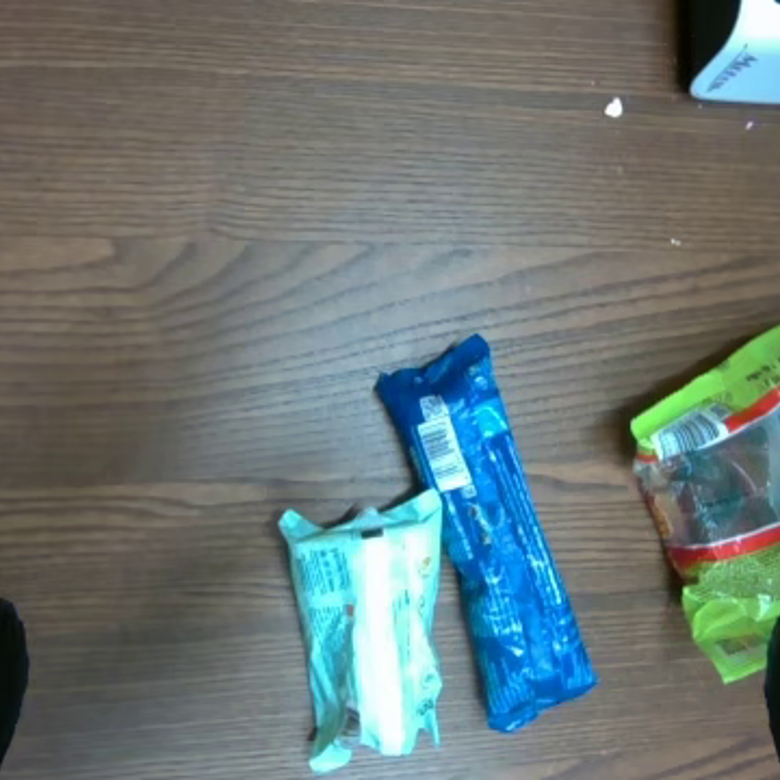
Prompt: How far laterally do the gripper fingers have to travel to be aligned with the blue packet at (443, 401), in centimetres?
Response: 2.9 centimetres to the right

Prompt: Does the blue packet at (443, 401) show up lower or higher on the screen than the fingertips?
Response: higher

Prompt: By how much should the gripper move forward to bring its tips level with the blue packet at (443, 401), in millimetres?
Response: 244 millimetres

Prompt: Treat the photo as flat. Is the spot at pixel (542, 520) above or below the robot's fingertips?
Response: above

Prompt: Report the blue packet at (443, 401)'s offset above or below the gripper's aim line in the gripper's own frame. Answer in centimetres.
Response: 8.7 centimetres down

